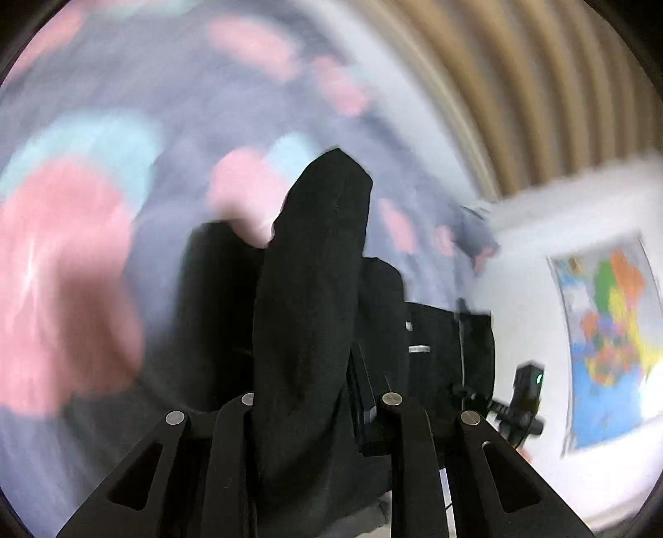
Question: Report the depth value at the spot at pixel [470, 396]. Report lengths in inches. Just the number.
Answer: 11.2

Question: In this picture, how far from the camera is the spot at pixel [446, 250] (inches)? Just the number.
Answer: 34.4

Question: I need the depth offset of the spot at pixel [153, 365] relative to the spot at pixel [168, 424], please. Report lengths in inches. Just the number.
Answer: 3.9

